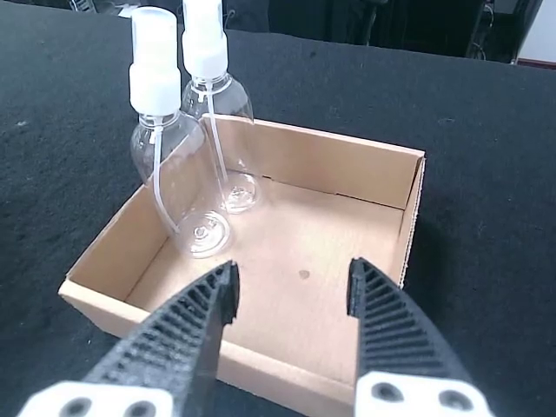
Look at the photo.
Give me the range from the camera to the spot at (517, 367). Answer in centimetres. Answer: 19.8 cm.
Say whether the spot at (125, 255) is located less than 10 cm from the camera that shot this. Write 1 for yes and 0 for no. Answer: 0
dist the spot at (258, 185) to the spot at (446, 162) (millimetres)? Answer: 137 mm.
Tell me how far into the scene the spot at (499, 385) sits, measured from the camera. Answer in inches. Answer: 7.6 in.
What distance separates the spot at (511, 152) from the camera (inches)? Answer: 11.3 in.
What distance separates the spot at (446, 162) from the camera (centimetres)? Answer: 28.6 cm.
